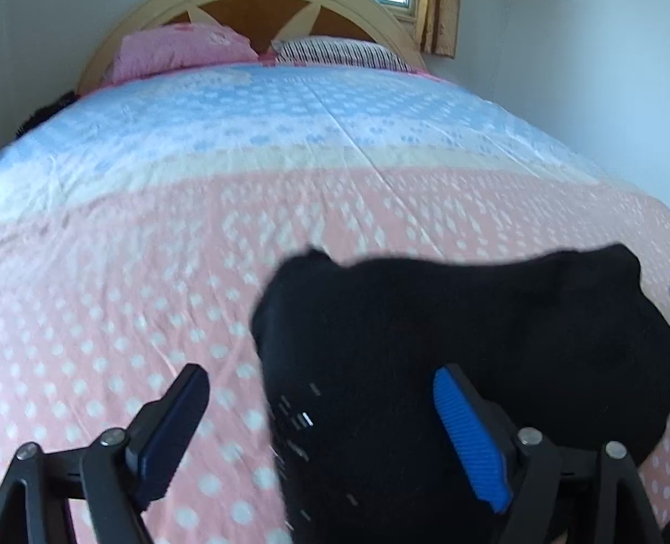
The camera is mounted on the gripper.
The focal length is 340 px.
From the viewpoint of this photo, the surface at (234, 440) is 14 centimetres away.
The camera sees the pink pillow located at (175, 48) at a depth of 98 centimetres.
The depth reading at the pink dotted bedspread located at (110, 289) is 20 centimetres.
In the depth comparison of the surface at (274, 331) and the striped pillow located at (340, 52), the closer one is the surface at (274, 331).
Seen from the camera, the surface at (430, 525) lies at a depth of 9 centimetres.
